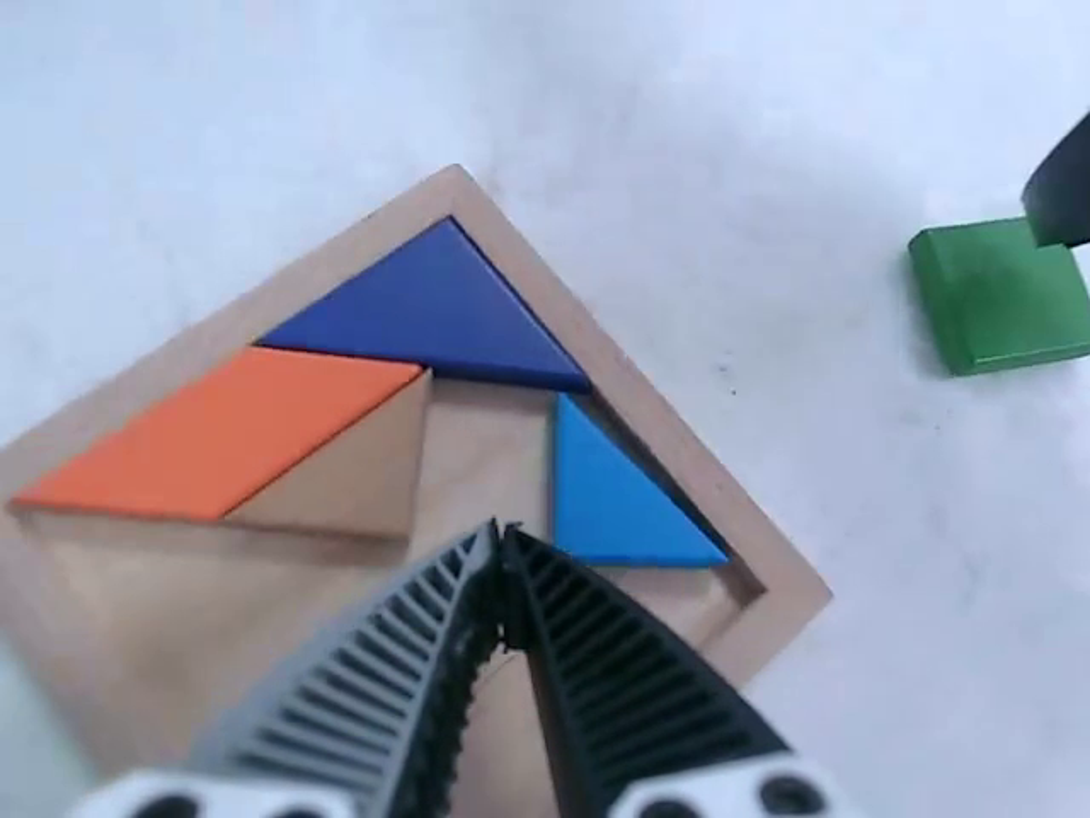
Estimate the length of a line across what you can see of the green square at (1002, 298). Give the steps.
True size: about 3.5 cm
Edge pixels: (990, 222), (1014, 365)
Size in the image = sqrt((1014 - 990)^2 + (365 - 222)^2) = 145 px
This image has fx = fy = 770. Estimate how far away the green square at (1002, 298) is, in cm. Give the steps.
Distance from the camera = focal length * true size / size in the image = 770 * 3.5 / 145 = 18.6 cm
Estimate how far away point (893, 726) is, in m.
0.153
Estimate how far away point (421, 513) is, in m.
0.152
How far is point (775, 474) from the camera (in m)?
0.165
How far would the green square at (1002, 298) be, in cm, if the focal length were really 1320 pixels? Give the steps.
Distance from the camera = focal length * true size / size in the image = 1320 * 3.5 / 145 = 31.9 cm
